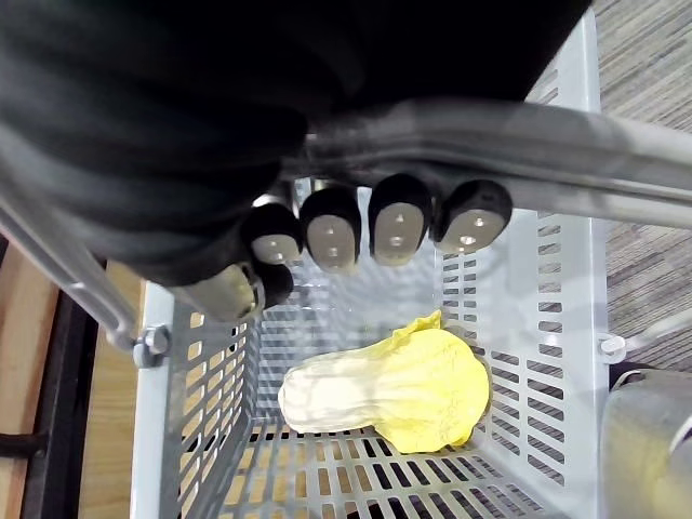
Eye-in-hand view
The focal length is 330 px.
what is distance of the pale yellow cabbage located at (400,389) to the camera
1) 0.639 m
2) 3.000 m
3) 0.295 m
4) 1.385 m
3
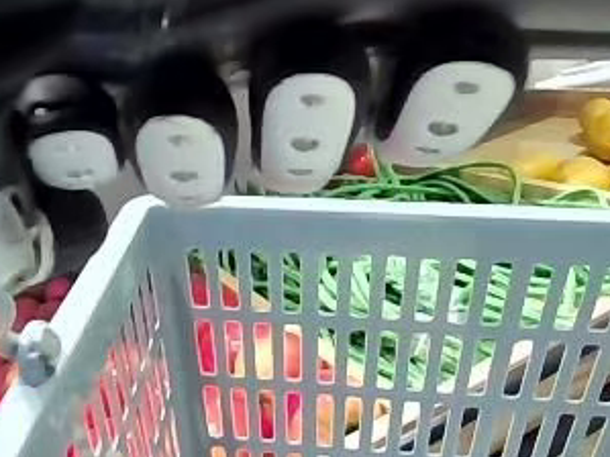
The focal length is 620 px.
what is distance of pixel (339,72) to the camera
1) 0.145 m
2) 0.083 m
2
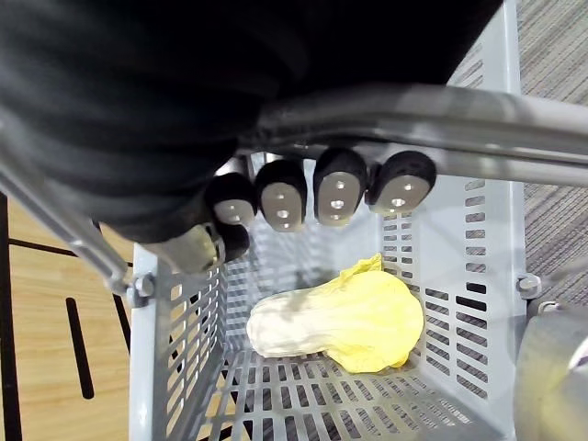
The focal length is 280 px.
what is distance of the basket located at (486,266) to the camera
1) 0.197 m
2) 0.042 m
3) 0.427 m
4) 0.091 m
1
